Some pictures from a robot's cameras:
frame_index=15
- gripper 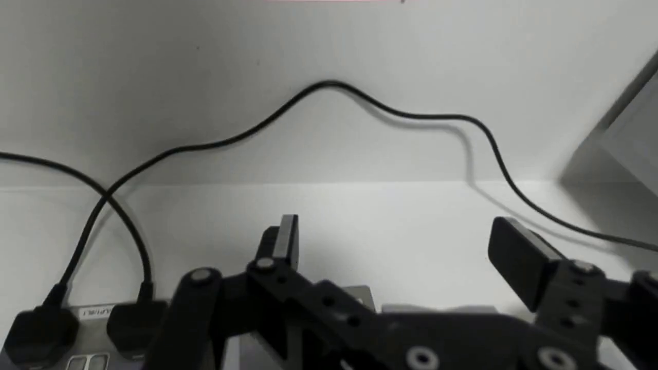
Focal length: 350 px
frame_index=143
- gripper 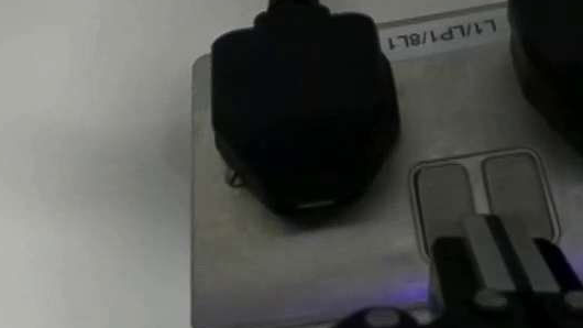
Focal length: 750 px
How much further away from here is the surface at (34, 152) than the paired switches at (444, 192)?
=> Approx. 3.7 centimeters.
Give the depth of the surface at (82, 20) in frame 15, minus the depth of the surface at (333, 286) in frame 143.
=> 13.4 centimeters.
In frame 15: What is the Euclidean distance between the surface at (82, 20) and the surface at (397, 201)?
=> Approx. 41.6 centimeters.
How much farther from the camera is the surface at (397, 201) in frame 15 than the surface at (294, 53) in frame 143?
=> 32.6 centimeters.
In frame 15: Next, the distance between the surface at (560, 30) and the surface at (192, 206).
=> Approx. 48.5 centimeters.
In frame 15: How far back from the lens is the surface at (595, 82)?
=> Approx. 46.1 centimeters.
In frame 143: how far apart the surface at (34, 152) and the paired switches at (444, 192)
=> Approx. 11.8 centimeters.
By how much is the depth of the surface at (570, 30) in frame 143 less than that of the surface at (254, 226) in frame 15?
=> 27.4 centimeters.
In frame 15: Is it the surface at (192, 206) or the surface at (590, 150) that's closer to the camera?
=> The surface at (192, 206).
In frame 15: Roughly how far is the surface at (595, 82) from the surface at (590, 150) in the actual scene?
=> Approx. 14.2 centimeters.
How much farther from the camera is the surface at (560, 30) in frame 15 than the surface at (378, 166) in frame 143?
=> 20.9 centimeters.
